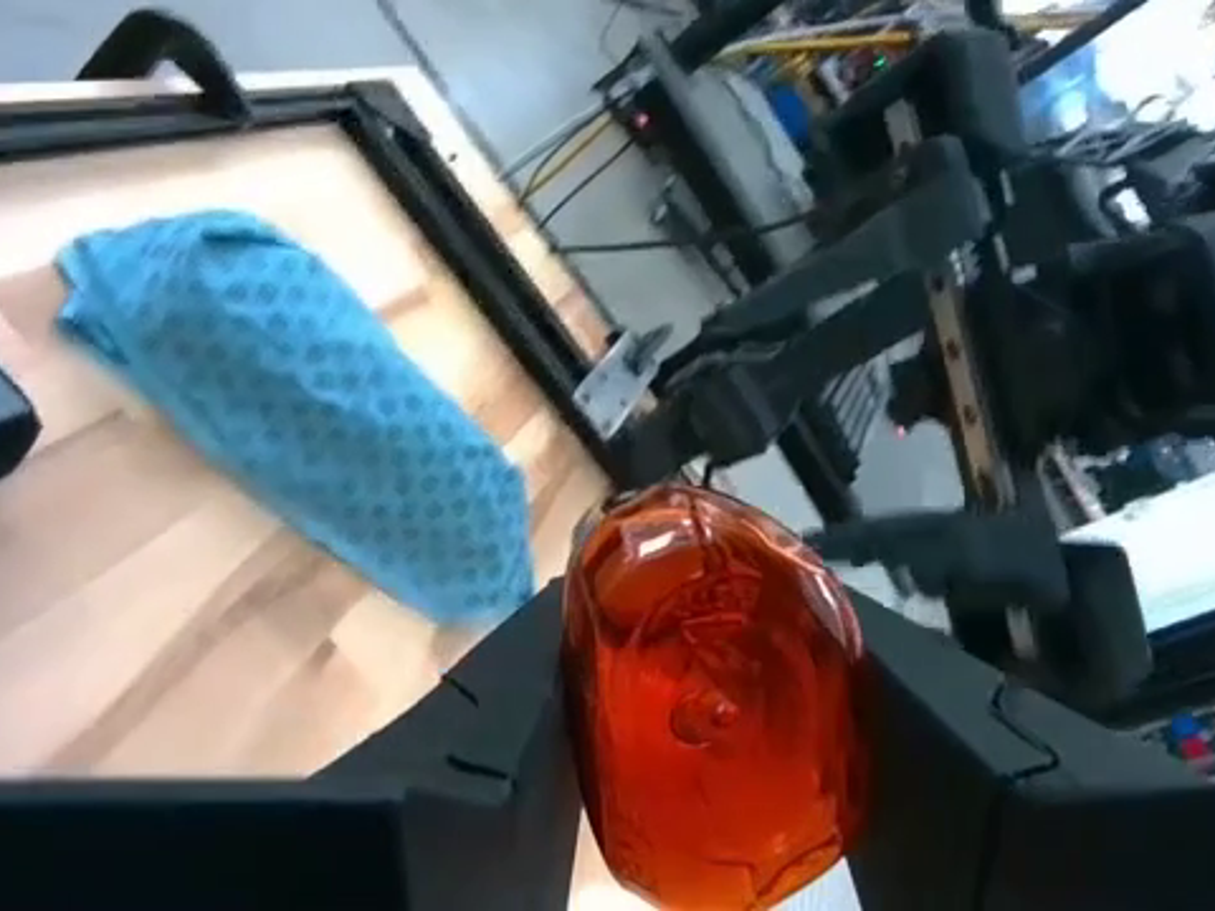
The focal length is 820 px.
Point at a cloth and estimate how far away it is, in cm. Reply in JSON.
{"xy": [211, 307], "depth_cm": 37.5}
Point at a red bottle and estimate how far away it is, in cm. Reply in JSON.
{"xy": [712, 636], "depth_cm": 8.2}
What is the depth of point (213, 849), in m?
0.035
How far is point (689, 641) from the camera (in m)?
0.082
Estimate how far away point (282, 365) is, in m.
0.394
